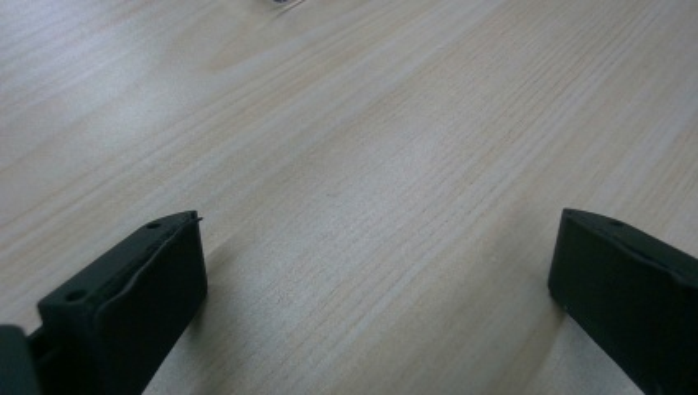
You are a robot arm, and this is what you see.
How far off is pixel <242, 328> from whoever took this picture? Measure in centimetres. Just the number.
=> 9.9
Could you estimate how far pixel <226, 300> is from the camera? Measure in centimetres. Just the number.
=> 10.2
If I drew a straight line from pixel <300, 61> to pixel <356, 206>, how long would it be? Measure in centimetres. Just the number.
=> 6.9
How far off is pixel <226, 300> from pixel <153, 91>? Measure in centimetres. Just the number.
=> 8.9
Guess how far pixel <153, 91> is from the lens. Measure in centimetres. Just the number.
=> 13.8
